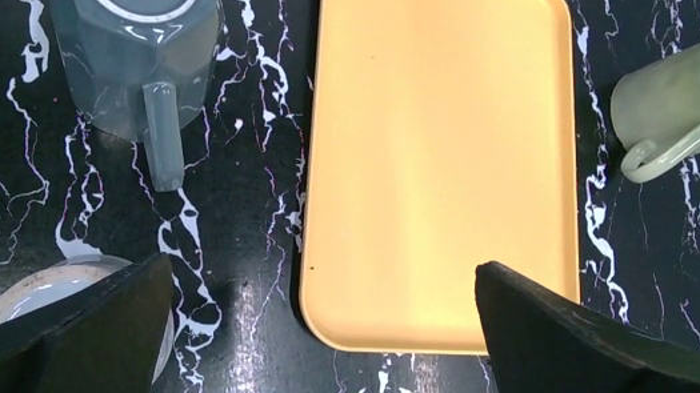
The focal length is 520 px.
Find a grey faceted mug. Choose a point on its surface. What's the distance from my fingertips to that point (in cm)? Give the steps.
Where the fingertips would meet: at (325, 273), depth ≈ 14.9 cm
Grey faceted mug: at (136, 4), depth ≈ 21.2 cm
Ahead = object depth − fingertip depth = 21.2 − 14.9 = 6.3 cm
Right of the fingertips ≈ -7.9 cm
Down from the fingertips ≈ -10.2 cm
Total distance = √(ahead² + right² + down²) = √(6.3² + (-7.9)² + (-10.2)²) = 14.4 cm
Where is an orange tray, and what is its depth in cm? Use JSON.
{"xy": [442, 175], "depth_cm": 38.0}
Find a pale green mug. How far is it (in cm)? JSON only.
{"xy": [684, 107], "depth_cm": 39.5}
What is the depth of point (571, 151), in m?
0.42
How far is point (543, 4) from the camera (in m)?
0.44
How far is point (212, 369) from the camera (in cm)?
30.6
